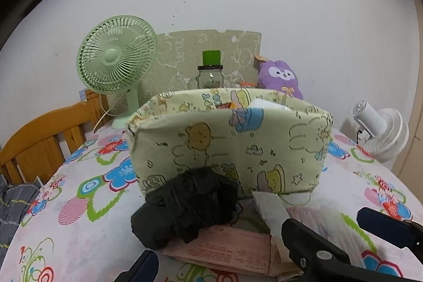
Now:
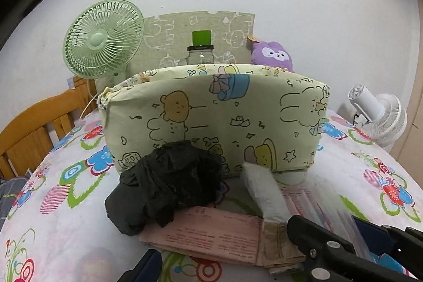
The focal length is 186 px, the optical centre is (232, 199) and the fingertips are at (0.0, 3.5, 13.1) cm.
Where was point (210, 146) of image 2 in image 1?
[227, 172]
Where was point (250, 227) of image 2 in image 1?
[262, 243]
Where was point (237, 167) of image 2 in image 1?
[250, 189]
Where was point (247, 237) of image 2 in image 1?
[260, 251]
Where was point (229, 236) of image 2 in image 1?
[245, 250]
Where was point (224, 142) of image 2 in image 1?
[240, 168]
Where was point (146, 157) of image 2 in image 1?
[172, 181]
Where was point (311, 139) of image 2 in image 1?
[316, 164]
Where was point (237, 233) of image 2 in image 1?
[251, 248]
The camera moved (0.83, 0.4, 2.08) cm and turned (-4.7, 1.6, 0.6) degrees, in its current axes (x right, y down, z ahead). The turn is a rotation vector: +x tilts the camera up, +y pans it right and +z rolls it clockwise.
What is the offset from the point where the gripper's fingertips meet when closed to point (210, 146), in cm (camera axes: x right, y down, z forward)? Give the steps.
Match in image 1: (227, 172)
Lens distortion: too large to triangulate
Estimated depth ≈ 14.6 cm
Right of the camera ≈ -1.8 cm
Down from the camera ≈ -4.3 cm
Offset = (right, down, depth) − fingertips = (-1.8, -4.3, 14.6) − (0.0, 3.5, 13.1) = (-1.8, -7.8, 1.5) cm
Between the fingers? no
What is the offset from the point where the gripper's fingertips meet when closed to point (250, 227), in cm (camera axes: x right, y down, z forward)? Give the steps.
Match in image 1: (262, 243)
Lens distortion: small
Corrected for the turn = (262, 243) rotated by (4.7, -1.6, -0.6) degrees = (257, 227)
Shift in x = 257 − 250 = 7 px, too small to triangulate
Estimated depth ≈ 13.2 cm
Right of the camera = (x − centre x) × depth ÷ focal length = (250 − 232) × 13.2 ÷ 186 = 1.3 cm
Down from the camera = (y − centre y) × depth ÷ focal length = (227 − 199) × 13.2 ÷ 186 = 2.0 cm
Offset = (right, down, depth) − fingertips = (1.3, 2.0, 13.2) − (0.0, 3.5, 13.1) = (1.3, -1.5, 0.1) cm
Between the fingers? maybe
